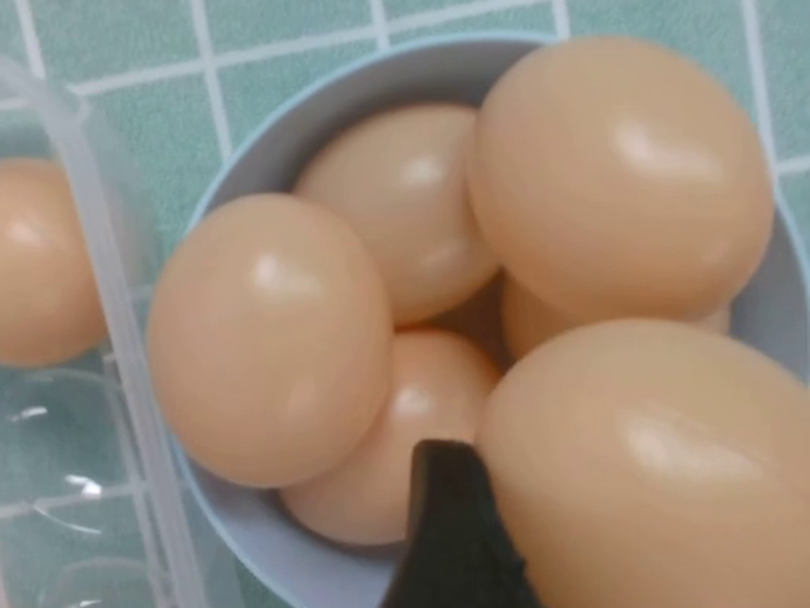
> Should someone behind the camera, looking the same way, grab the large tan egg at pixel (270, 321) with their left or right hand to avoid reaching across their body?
left
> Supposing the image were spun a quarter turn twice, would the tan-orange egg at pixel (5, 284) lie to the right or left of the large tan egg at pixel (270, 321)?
right
